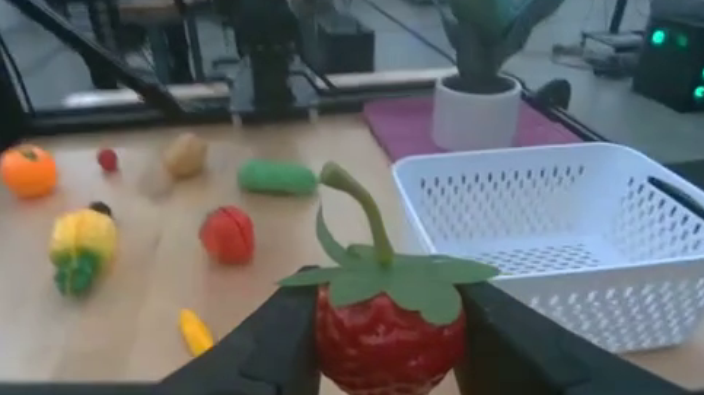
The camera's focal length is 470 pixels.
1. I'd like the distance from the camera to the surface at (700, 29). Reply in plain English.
It's about 2.918 m away.
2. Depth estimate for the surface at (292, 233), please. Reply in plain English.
The camera is 0.439 m from the surface at (292, 233).
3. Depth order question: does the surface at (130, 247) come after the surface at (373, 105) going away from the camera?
no
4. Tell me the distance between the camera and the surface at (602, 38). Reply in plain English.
Close to 3.783 m.
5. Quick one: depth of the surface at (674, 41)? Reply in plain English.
Roughly 3.081 m from the viewpoint.
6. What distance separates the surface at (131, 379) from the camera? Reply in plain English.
Approximately 0.293 m.
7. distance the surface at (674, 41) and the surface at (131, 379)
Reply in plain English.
roughly 3.695 m
